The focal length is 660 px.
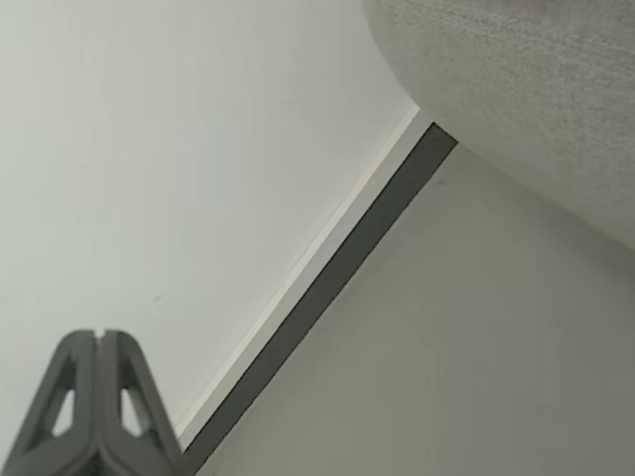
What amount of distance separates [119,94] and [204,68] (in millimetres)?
86

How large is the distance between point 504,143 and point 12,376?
60.8 cm

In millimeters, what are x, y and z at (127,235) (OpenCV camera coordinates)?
(-203, -6, 698)

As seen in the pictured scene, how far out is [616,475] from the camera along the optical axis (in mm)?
532

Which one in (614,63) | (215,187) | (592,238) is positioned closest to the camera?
(614,63)

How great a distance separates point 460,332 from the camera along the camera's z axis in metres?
0.688

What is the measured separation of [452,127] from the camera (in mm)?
434

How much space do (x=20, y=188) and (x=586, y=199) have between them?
0.506 meters

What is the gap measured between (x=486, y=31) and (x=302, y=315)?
1.777 feet

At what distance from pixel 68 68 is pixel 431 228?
16.43 inches

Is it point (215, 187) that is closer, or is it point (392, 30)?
point (392, 30)

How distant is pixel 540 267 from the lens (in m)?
0.658

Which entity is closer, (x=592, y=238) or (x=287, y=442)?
(x=592, y=238)

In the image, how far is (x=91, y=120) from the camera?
0.629 metres

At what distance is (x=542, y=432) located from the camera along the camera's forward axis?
0.586 meters

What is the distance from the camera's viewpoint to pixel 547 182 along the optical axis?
1.180 feet

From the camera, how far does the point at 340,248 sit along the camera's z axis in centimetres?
80.1

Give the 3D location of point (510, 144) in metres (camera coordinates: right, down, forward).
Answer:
(0.087, -0.043, 0.359)

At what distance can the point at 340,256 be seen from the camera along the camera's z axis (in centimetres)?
80.8

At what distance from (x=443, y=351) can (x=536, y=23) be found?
44.5 cm

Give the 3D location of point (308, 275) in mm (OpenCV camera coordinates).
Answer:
(-12, 43, 798)

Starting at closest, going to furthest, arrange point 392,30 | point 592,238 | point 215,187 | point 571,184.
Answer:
point 571,184, point 392,30, point 592,238, point 215,187
